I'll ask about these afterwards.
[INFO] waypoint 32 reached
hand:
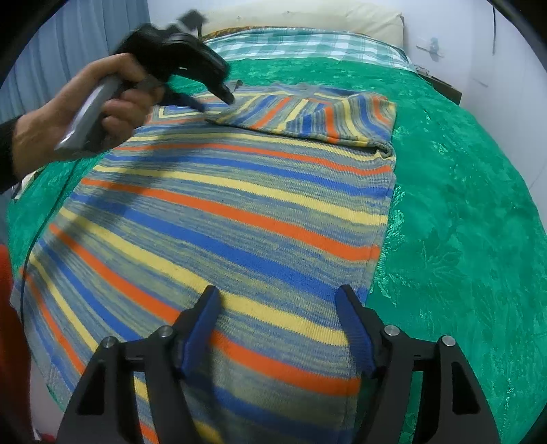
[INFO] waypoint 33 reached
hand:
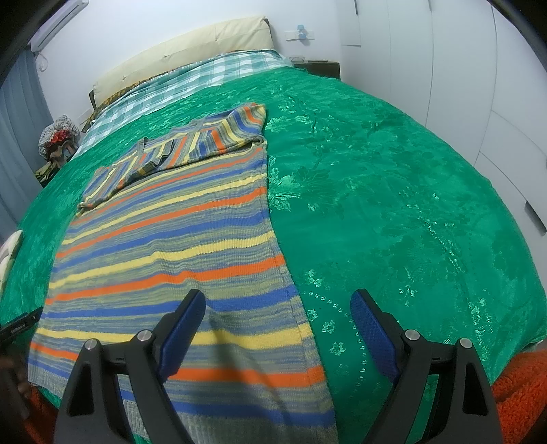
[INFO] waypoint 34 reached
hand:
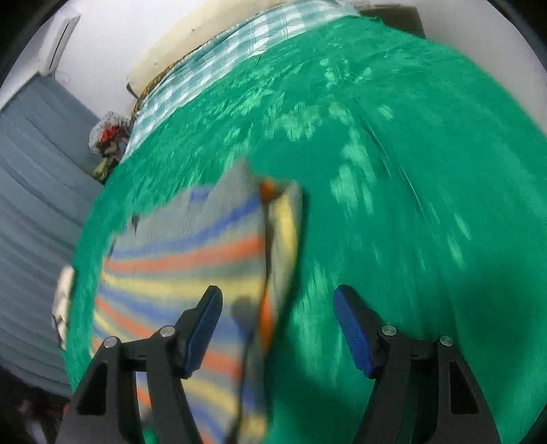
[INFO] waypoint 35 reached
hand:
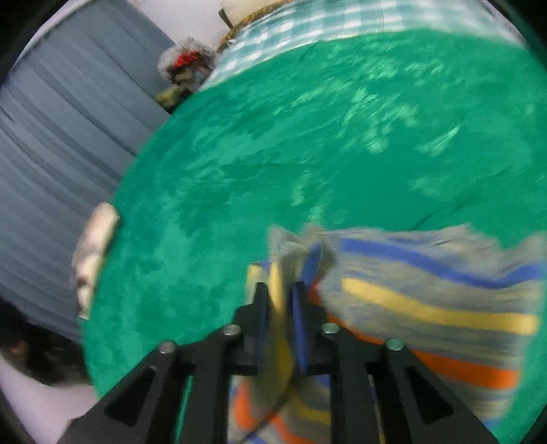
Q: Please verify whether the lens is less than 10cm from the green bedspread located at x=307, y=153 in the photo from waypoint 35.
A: No.
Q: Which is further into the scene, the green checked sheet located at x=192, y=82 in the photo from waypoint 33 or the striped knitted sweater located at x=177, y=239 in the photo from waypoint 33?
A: The green checked sheet is the more distant one.
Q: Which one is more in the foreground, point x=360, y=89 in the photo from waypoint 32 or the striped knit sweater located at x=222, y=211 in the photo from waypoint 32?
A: Looks like the striped knit sweater located at x=222, y=211 in the photo from waypoint 32.
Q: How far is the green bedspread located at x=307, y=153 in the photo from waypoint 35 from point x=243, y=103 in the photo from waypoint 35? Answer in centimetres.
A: approx 32.2cm
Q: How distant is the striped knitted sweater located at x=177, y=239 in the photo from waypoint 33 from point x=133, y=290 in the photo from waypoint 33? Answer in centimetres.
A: That's roughly 6.6cm.
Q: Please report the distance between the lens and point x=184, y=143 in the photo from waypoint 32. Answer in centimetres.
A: It's 21.7cm away.
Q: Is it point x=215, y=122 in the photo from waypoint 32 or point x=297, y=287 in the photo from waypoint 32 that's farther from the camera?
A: Point x=215, y=122 in the photo from waypoint 32 lies farther out.
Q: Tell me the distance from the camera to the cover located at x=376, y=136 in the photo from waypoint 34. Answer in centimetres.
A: About 13.3cm.
